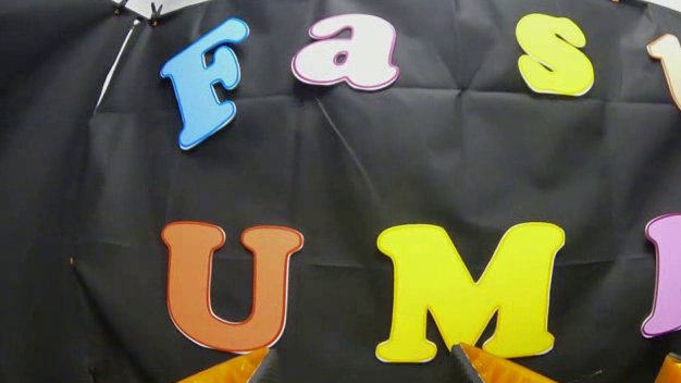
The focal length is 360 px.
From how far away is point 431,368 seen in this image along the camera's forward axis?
20.12 inches

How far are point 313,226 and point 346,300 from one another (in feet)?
0.509

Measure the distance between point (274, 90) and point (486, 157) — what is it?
1.397ft

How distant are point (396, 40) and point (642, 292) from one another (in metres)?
0.728

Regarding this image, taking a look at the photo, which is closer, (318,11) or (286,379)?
(286,379)

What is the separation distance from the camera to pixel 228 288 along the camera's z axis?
599 millimetres

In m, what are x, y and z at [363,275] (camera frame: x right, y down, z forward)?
(0.038, 0.160, 0.561)

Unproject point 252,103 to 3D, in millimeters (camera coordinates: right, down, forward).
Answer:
(-177, -199, 658)

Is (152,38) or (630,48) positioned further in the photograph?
(152,38)

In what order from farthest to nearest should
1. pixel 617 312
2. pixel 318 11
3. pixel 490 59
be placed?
pixel 318 11
pixel 490 59
pixel 617 312

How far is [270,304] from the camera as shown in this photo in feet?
1.904

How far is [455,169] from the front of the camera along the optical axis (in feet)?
1.831

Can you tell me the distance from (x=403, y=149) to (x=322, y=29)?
35.3 centimetres

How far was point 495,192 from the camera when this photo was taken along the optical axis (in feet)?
1.764

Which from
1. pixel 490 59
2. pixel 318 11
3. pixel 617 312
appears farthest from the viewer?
pixel 318 11

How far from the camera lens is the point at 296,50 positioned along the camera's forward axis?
2.179 feet

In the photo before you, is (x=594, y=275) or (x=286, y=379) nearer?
(x=594, y=275)

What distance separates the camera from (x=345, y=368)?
21.19 inches

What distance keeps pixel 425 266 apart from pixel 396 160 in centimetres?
20.8

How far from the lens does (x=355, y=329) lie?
54.9cm

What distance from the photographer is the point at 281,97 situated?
0.647 m

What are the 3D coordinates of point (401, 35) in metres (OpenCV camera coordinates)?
(0.116, -0.360, 0.624)

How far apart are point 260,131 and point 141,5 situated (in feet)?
2.384
